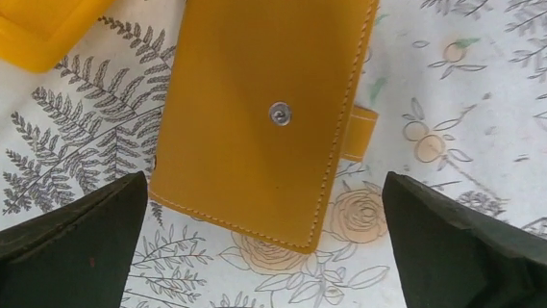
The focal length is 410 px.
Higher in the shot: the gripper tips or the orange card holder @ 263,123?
the orange card holder @ 263,123
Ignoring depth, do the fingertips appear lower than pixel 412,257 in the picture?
no
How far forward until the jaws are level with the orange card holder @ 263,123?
26 millimetres
